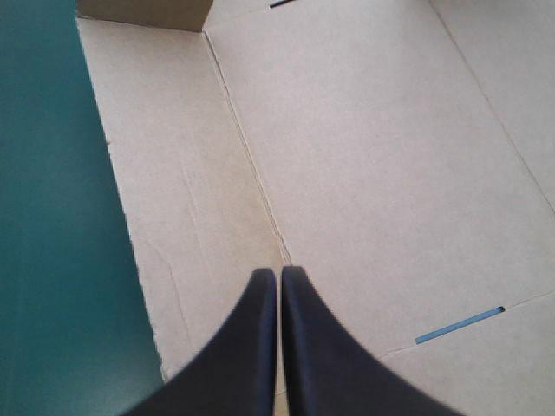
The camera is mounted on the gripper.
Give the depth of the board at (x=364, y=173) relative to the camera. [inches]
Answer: 12.2 in
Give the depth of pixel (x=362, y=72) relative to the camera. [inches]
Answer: 13.4 in
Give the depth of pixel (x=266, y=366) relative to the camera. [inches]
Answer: 2.8 in
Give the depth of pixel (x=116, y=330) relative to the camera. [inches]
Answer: 11.1 in
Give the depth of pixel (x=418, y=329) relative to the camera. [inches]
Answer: 10.7 in
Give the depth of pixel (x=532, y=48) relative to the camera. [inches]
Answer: 13.2 in
